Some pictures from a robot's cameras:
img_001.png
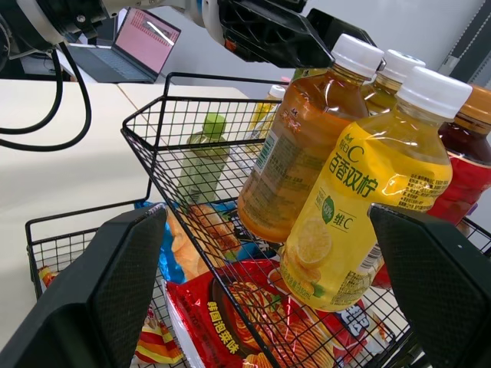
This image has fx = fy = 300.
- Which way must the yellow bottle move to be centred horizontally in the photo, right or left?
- left
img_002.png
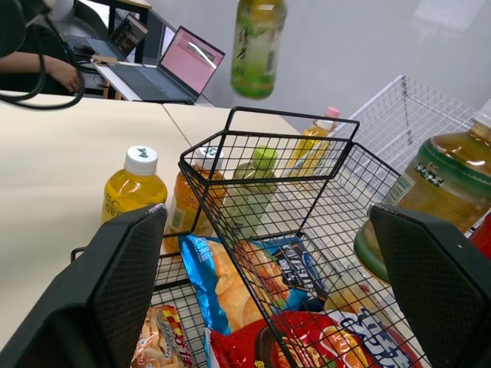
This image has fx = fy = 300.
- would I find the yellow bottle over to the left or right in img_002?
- left
